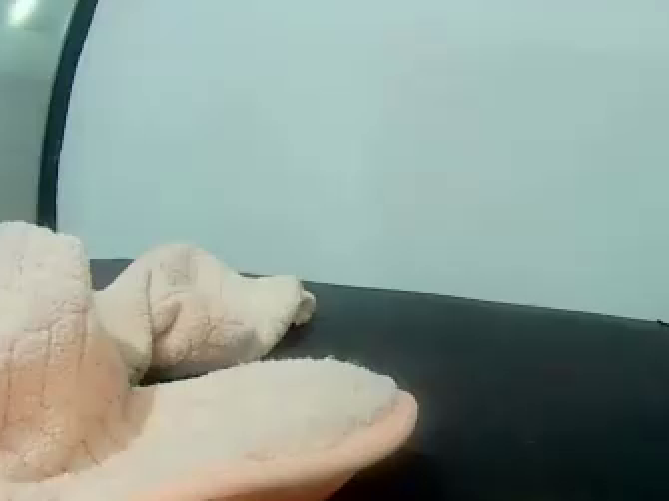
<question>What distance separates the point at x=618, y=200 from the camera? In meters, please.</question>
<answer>0.468 m</answer>
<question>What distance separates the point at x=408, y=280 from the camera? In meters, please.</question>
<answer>0.589 m</answer>
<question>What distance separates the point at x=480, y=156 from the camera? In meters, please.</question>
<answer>0.542 m</answer>
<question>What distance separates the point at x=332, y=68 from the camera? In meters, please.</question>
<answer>0.624 m</answer>
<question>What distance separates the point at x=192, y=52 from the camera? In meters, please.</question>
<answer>0.741 m</answer>
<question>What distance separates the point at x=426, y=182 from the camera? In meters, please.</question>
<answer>0.574 m</answer>
